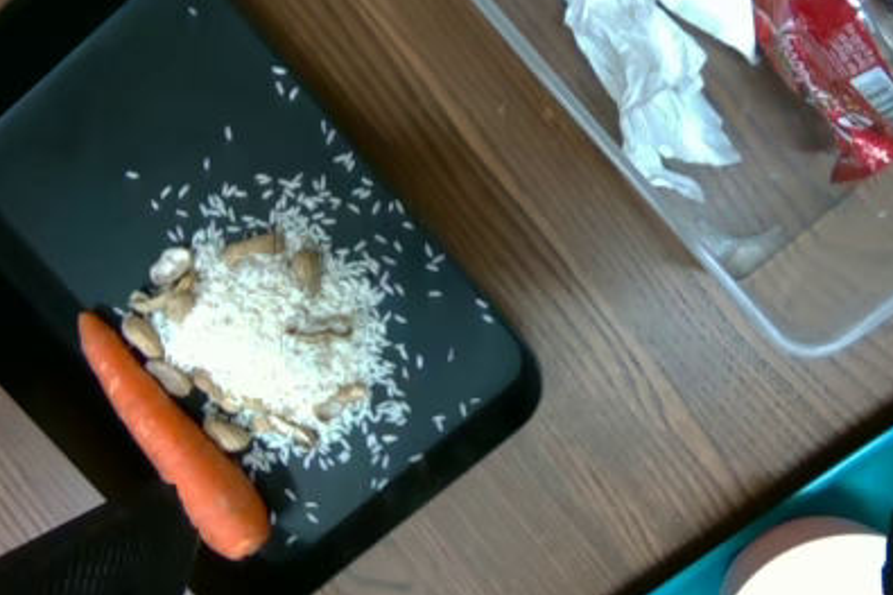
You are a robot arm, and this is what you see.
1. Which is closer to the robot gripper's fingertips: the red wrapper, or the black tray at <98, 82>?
the red wrapper
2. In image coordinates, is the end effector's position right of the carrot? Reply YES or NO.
YES
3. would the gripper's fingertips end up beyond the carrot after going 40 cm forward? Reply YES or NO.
YES
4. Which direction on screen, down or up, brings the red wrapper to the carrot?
down
